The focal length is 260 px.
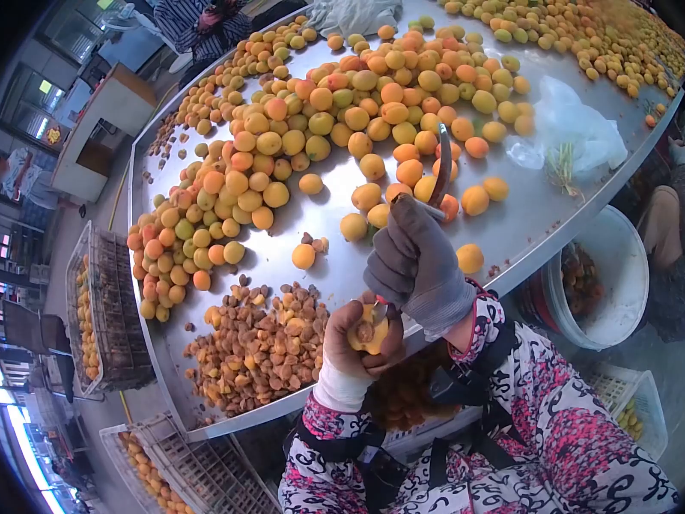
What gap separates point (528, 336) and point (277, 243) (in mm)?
425

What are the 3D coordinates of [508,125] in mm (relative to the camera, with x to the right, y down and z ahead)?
(322, -263, 393)

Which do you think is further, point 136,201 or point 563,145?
point 136,201

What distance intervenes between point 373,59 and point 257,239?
425mm

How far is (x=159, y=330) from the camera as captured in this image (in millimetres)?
520

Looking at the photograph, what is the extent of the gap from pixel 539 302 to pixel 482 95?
461 millimetres

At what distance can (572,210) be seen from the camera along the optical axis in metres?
0.32

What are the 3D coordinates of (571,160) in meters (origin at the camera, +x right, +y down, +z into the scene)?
(0.416, -0.183, 0.319)

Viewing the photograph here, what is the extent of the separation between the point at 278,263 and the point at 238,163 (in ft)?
0.64

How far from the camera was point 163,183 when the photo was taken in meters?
0.66

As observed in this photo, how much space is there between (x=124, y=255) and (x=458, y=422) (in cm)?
108.9

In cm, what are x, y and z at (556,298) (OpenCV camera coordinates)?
(39.9, 7.7, 36.7)

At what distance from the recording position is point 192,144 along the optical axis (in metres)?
0.65

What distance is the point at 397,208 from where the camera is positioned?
0.19 meters

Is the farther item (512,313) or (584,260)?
(512,313)

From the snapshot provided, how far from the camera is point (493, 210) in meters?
0.39

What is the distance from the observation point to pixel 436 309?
0.725 ft

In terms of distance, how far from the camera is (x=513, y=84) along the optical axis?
368 mm

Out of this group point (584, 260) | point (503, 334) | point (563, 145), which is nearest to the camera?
point (503, 334)

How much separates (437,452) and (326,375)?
30.0cm

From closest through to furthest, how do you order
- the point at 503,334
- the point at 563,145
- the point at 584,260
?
the point at 503,334, the point at 563,145, the point at 584,260

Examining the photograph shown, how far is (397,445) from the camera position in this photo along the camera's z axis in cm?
45.7
